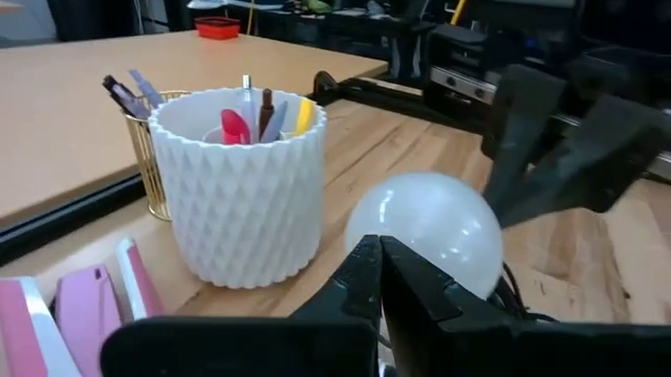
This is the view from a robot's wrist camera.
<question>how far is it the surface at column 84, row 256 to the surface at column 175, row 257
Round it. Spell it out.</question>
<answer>seven centimetres</answer>
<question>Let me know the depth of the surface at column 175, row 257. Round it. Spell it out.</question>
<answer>twenty-eight centimetres</answer>
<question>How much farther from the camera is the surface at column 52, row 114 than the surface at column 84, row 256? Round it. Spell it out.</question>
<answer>twenty-four centimetres</answer>
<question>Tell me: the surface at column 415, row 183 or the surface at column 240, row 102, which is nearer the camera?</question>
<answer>the surface at column 415, row 183</answer>
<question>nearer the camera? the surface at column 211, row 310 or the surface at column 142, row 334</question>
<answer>the surface at column 142, row 334</answer>
